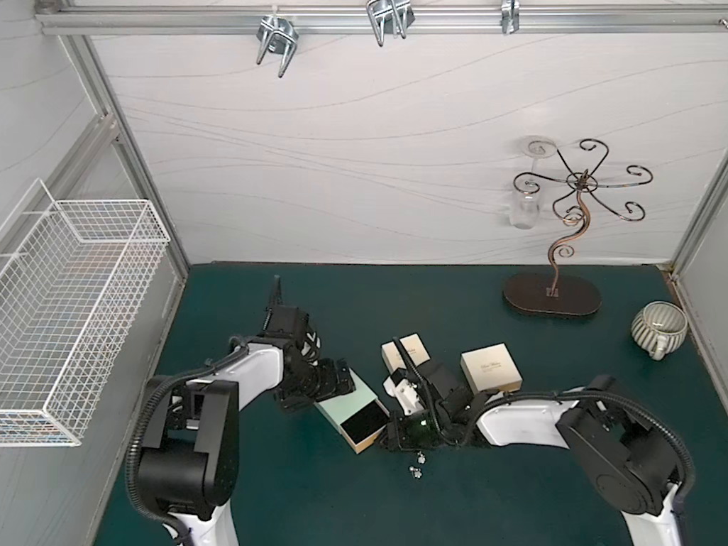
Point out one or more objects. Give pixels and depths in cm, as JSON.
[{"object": "grey ribbed ceramic ornament", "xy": [661, 326], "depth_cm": 110.9}, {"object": "clear glass on stand", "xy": [525, 198], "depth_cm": 105.4}, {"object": "white wire basket", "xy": [81, 277], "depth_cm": 77.2}, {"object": "black metal jewelry stand", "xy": [575, 296], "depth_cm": 117.3}]
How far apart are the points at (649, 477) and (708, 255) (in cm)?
82.1
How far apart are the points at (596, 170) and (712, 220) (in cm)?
36.7
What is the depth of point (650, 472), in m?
0.541
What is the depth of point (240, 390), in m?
0.598
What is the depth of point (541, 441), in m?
0.635
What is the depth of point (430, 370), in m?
0.791
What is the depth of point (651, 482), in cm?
54.1
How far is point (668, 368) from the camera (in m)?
1.058
